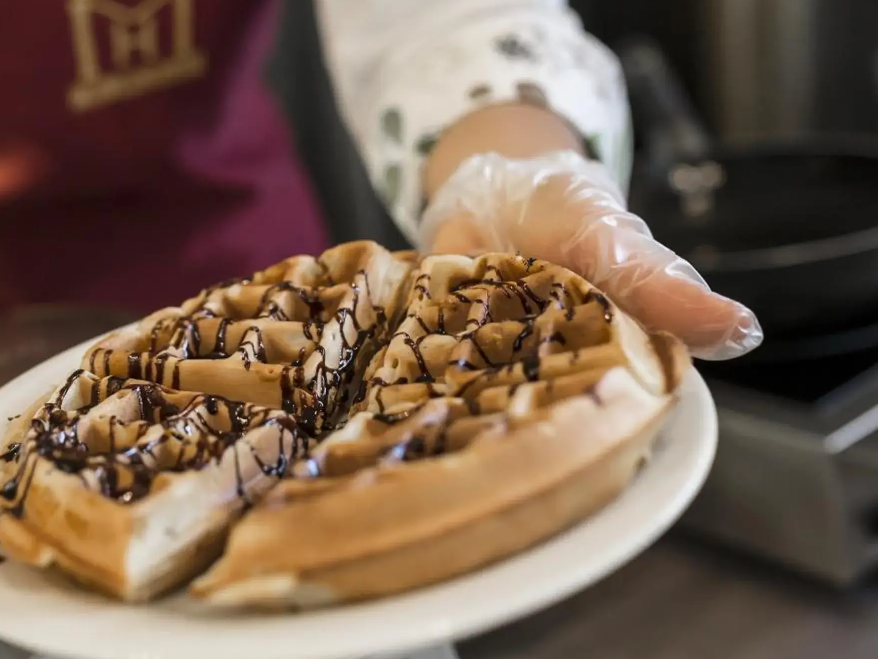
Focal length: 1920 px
distance camera the clear plastic glove @ [584, 242] Answer: about 56.9 cm
